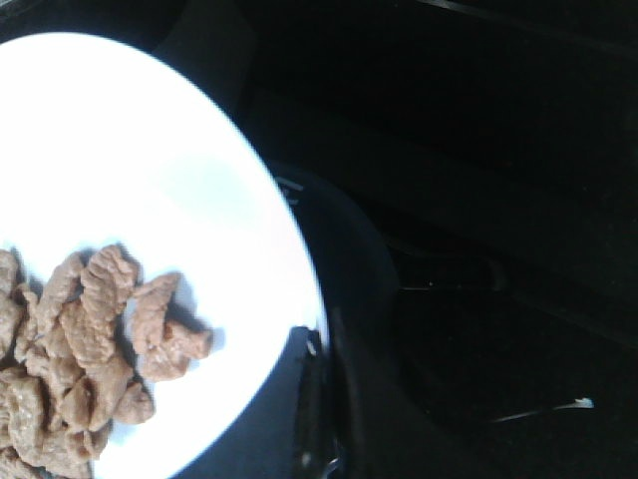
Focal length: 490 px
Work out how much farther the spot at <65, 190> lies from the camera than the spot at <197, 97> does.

The depth of the spot at <65, 190> exceeds that of the spot at <197, 97> by 0.045 metres.

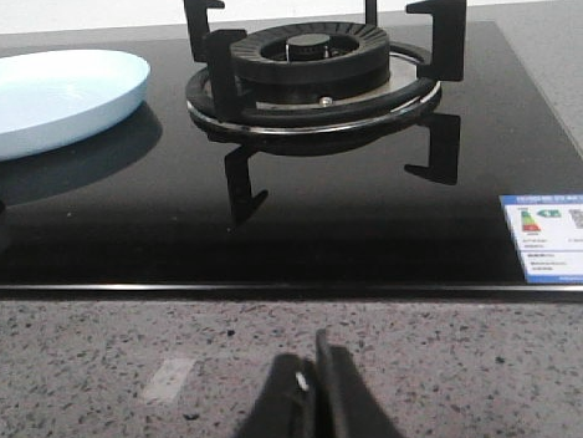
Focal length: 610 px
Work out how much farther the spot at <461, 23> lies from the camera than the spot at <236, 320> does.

The depth of the spot at <461, 23> exceeds that of the spot at <236, 320> by 0.127 metres.

